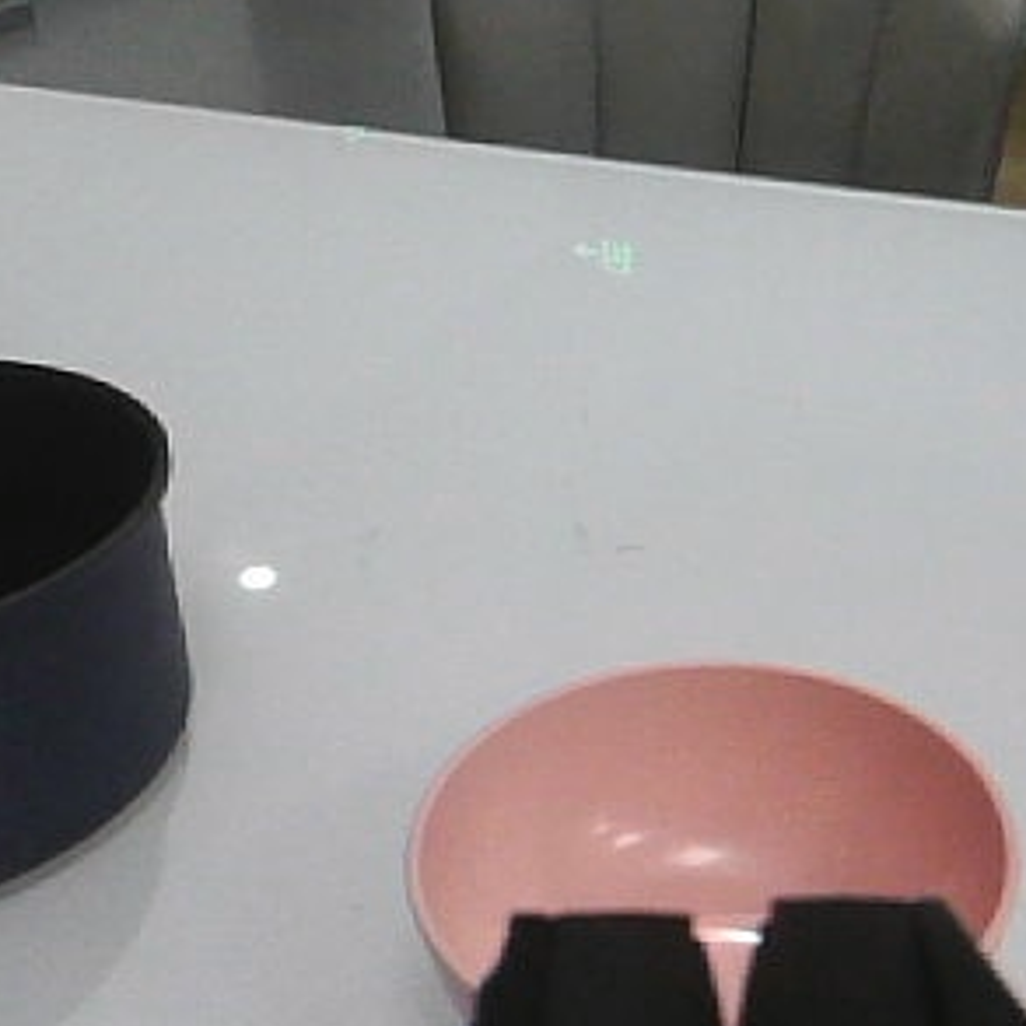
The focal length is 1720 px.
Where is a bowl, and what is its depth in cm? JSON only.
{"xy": [674, 789], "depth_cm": 43.6}
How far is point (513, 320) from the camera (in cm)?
77.8
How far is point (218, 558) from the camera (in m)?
0.60
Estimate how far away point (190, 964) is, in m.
0.43
